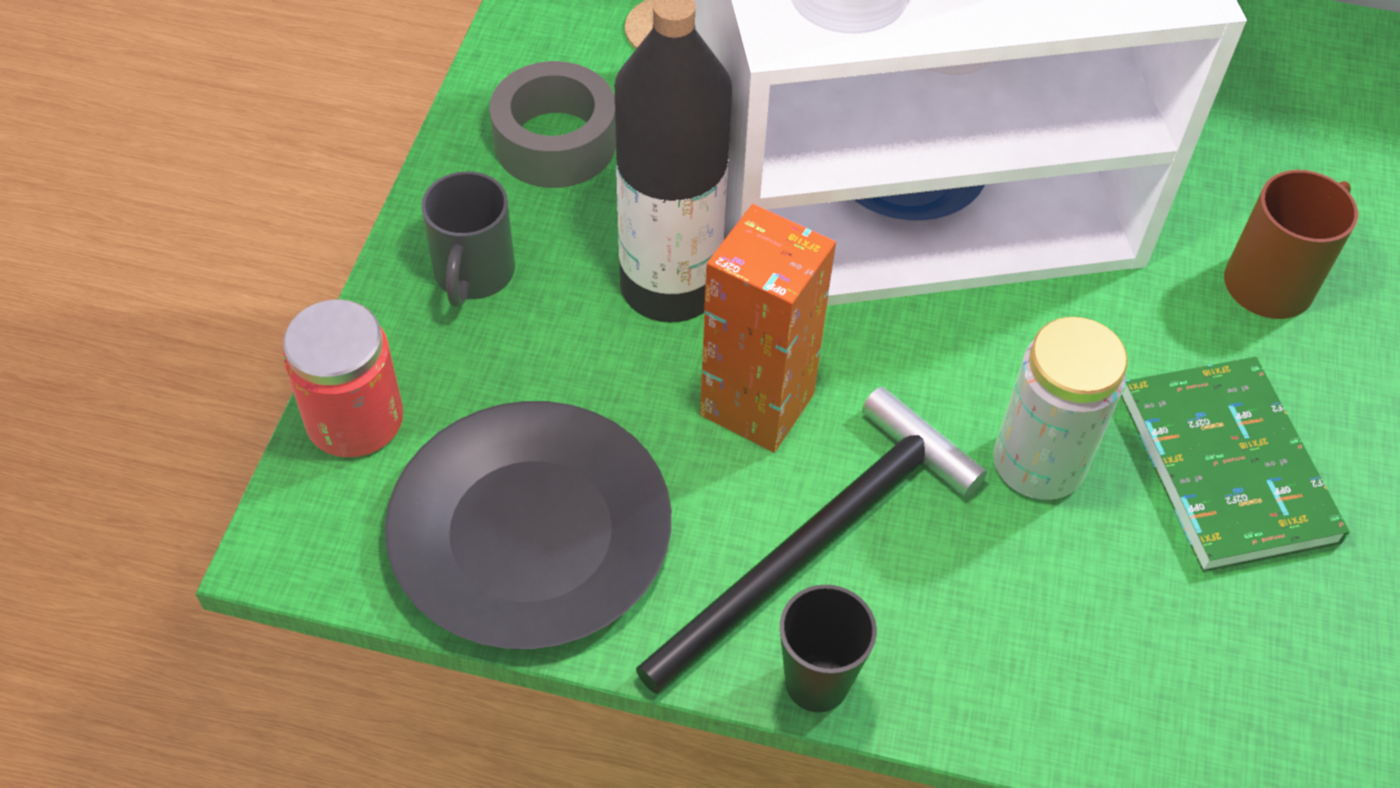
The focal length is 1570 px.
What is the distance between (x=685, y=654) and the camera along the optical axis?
113.5 centimetres

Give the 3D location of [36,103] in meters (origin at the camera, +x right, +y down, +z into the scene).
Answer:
(-1.095, -0.479, 2.587)

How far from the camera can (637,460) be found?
1.234 metres

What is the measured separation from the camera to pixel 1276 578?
1208mm

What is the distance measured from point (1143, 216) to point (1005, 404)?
20.9 cm

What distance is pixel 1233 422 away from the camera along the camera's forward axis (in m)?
1.266

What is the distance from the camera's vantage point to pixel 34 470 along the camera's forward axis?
218.6 cm

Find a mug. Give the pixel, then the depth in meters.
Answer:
(472, 253), 1.295 meters

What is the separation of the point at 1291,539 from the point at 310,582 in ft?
2.463

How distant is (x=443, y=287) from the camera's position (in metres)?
1.346

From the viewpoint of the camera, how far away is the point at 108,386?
2270 mm

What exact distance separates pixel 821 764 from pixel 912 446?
0.845 metres

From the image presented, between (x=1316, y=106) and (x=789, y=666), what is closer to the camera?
(x=789, y=666)

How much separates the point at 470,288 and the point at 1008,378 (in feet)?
1.508

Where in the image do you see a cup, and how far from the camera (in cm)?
(824, 642), 114.5 cm

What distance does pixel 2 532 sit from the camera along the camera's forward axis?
213.0 cm

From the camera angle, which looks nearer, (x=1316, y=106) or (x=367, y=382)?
(x=367, y=382)

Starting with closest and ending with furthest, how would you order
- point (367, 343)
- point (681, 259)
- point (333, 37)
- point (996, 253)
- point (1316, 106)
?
point (367, 343)
point (681, 259)
point (996, 253)
point (1316, 106)
point (333, 37)

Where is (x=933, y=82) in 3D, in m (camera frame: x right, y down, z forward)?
(0.193, -0.258, 1.296)
